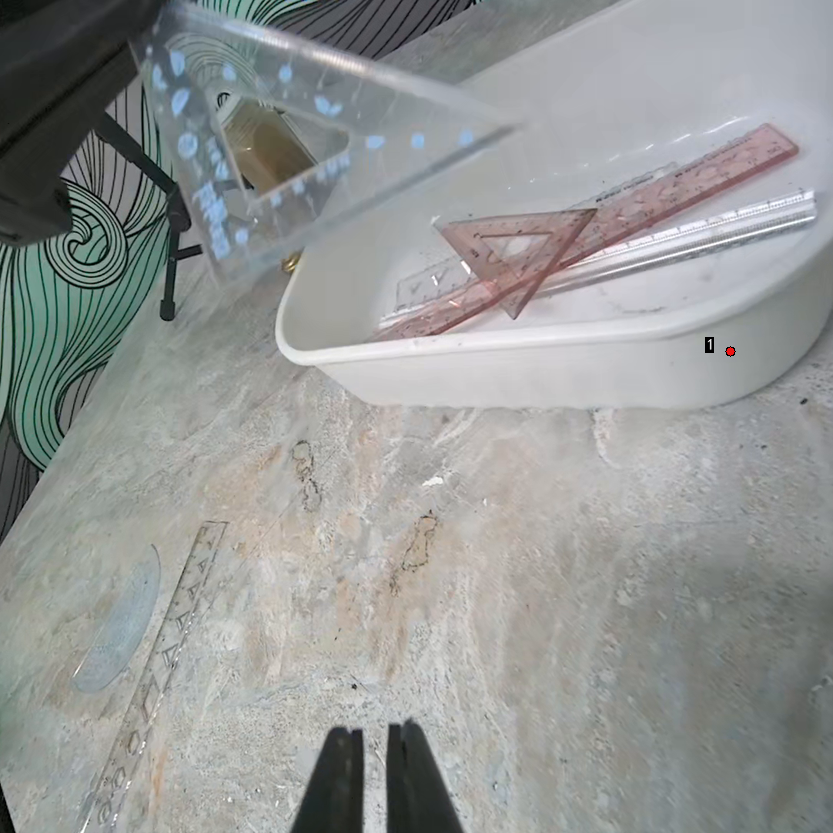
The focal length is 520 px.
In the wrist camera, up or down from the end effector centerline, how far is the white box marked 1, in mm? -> up by 45
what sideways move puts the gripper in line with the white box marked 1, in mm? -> right by 108
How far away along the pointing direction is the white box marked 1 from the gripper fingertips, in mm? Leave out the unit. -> 90
